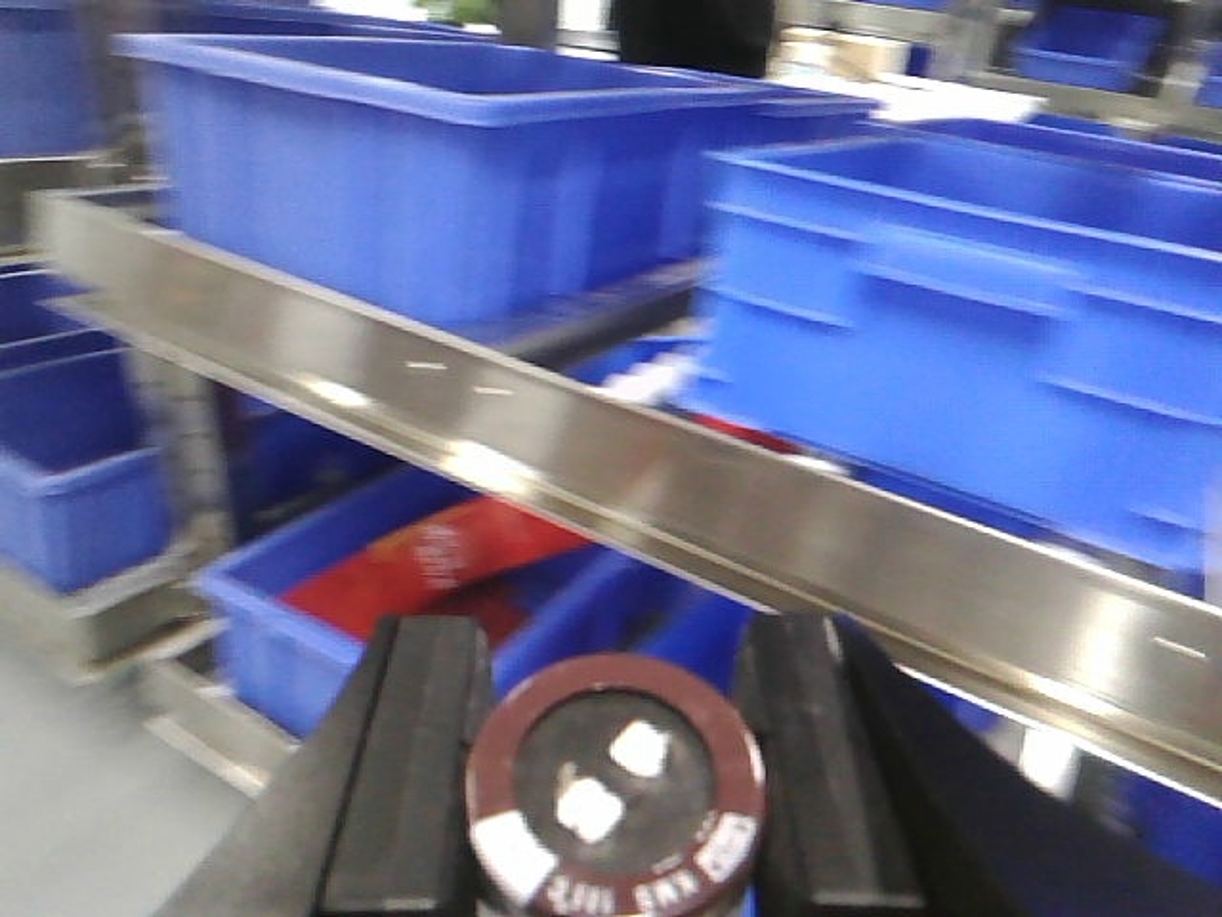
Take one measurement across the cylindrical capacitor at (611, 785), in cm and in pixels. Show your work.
Actual size ≈ 2.9 cm
Endpoints: (464, 785), (764, 785)
Size in the image = 764 − 464 = 300 px
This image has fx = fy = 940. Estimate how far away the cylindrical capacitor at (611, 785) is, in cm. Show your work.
Distance from the camera = focal length × actual size ÷ size in the image = 940 × 2.9 ÷ 300 = 9.1 cm
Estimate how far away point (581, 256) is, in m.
0.76
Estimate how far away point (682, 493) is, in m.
0.57
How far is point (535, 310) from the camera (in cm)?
72.7
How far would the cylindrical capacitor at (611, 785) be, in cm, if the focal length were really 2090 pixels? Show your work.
Distance from the camera = focal length × actual size ÷ size in the image = 2090 × 2.9 ÷ 300 = 20.2 cm
